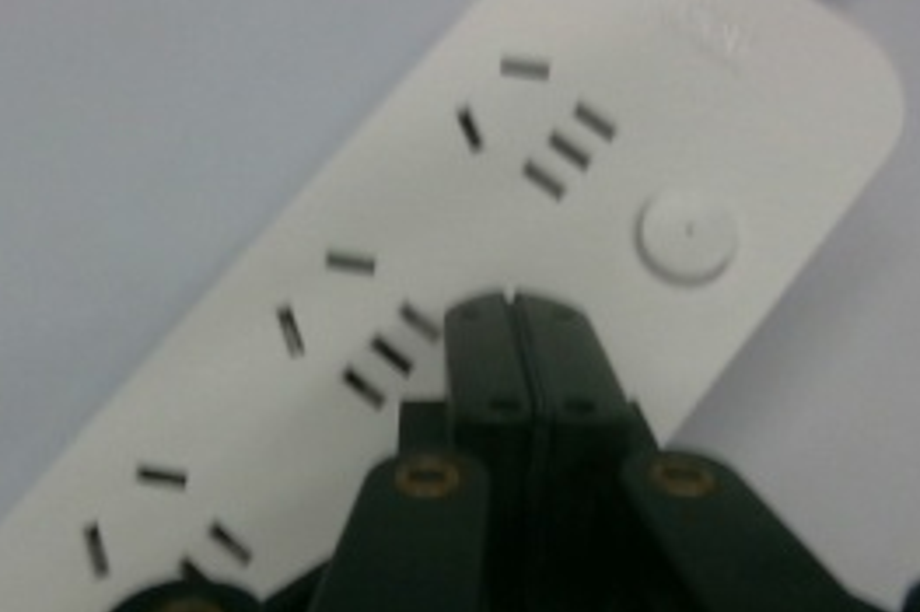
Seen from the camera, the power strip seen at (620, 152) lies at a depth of 11.6 cm.
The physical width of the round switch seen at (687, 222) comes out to 1.4 cm.
